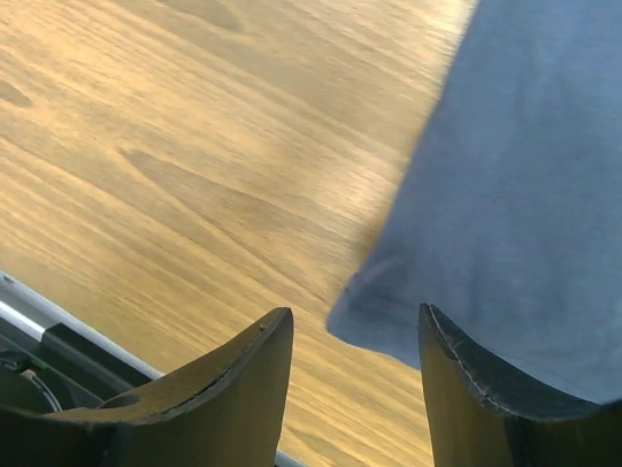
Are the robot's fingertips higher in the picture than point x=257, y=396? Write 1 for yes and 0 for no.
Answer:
1.
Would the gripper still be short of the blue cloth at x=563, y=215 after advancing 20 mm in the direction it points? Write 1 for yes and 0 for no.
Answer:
1
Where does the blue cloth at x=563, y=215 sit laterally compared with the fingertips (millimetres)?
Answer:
Right: 76 mm.
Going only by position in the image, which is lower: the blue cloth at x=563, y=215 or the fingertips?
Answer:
The fingertips.
